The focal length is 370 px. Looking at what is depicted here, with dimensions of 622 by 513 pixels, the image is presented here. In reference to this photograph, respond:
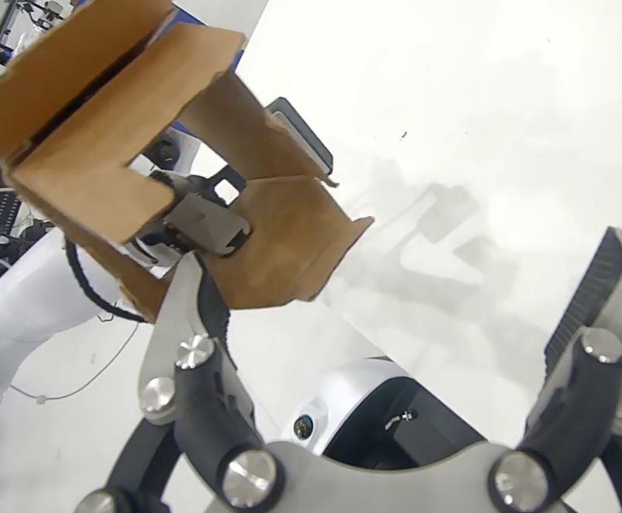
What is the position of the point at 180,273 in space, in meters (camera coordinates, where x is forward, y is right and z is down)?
(0.119, -0.037, 0.005)

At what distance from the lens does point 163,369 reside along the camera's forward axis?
0.094 metres

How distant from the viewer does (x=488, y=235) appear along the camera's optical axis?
30.1cm

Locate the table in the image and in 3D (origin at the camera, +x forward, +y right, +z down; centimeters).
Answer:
(570, 32), at (27.9, 23.1, -20.0)

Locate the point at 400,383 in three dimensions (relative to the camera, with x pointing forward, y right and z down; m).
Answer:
(0.756, 0.190, 0.257)

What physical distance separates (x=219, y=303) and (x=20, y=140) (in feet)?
0.264

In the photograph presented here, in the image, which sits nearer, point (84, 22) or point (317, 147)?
point (84, 22)

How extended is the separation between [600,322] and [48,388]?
159.94 inches

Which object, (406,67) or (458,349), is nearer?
(458,349)

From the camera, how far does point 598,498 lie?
21.3 cm

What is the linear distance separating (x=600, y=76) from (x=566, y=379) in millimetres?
319

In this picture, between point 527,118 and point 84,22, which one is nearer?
point 84,22

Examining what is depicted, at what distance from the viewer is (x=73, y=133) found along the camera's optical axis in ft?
0.420

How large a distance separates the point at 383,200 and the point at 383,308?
0.116m

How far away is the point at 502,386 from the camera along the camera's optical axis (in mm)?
270

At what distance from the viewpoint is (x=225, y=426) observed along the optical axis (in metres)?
0.076

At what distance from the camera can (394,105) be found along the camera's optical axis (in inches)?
16.25

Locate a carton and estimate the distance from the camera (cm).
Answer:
(94,179), 11.7 cm

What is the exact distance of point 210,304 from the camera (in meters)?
0.114
